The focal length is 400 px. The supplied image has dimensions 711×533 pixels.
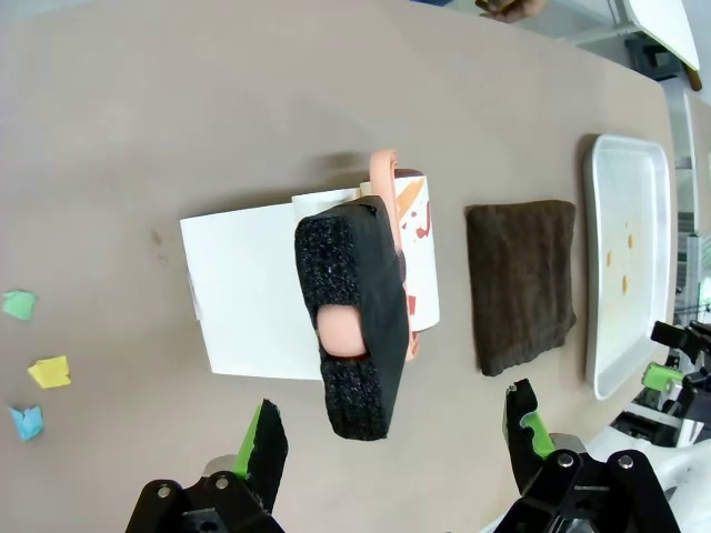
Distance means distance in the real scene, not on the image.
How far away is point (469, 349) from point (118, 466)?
1.029 ft

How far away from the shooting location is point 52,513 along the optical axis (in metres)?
0.198

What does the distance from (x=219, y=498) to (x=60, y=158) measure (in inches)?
8.62

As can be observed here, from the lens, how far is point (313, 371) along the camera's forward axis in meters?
0.220

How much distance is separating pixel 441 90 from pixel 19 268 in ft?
1.128

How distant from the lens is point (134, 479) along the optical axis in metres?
0.231

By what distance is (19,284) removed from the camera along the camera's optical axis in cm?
18.5

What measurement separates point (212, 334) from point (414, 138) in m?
0.212

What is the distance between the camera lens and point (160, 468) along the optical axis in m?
0.240

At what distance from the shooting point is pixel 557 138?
0.402m

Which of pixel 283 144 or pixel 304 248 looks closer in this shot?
pixel 304 248

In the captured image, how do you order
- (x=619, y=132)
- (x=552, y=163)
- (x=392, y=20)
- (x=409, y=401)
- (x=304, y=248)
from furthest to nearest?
(x=619, y=132), (x=552, y=163), (x=409, y=401), (x=392, y=20), (x=304, y=248)

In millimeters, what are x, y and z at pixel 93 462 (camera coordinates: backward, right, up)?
(-215, -181, -132)

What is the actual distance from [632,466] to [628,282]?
1.897 ft

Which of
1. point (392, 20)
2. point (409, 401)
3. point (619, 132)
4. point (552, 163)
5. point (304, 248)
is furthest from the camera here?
point (619, 132)

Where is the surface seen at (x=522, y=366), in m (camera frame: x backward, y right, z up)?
(-0.413, 0.185, -0.105)

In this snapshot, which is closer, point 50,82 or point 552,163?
point 50,82

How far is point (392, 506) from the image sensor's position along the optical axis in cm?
34.7

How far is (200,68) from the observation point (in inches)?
8.84

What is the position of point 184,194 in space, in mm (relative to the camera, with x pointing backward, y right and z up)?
(-233, -106, 48)

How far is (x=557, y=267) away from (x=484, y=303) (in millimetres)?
119

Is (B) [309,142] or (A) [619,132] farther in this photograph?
(A) [619,132]

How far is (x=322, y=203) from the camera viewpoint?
0.183 metres
